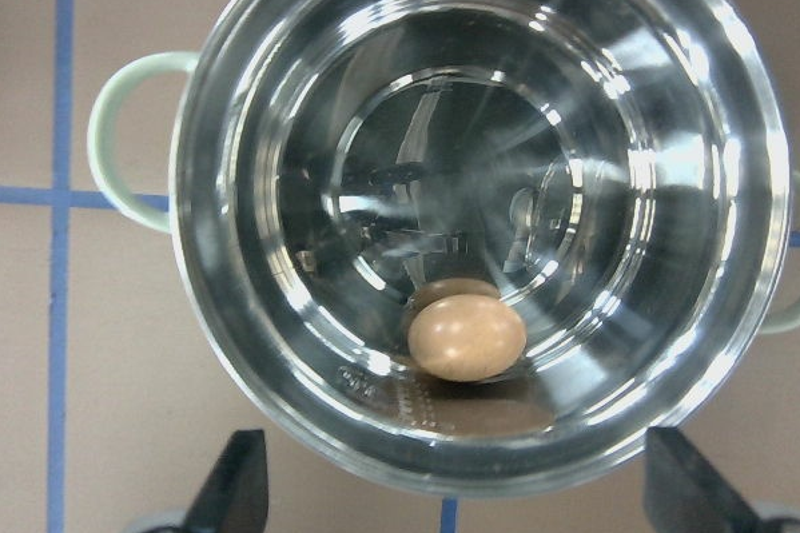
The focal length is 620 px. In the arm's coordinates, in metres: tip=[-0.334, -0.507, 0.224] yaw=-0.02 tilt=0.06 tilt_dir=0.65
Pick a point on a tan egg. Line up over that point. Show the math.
Tan egg: at (466, 338)
Going straight down, the gripper lands at: (411, 305)
Gap right in the image ≈ 0.025 m
Gap up in the image ≈ -0.010 m
Image right, in the arm's axes = (cos(yaw), sin(yaw)) = (cos(-0.02), sin(-0.02)) = (1.000, -0.020)
Image up, in the arm's axes = (-sin(yaw), cos(yaw)) = (0.020, 1.000)
Move = gap right × image right + gap up × image up = 0.025 × (1.000, -0.020) + (-0.010) × (0.020, 1.000) = (0.025, -0.011) m
Target = tip + move = (-0.334, -0.507) + (0.025, -0.011) = (-0.309, -0.518) m
Length of the move = √(0.025² + (-0.011)²) = 0.027 m
Already lined up (within 0.02 m)? 0.027 ≥ 0.02, so no
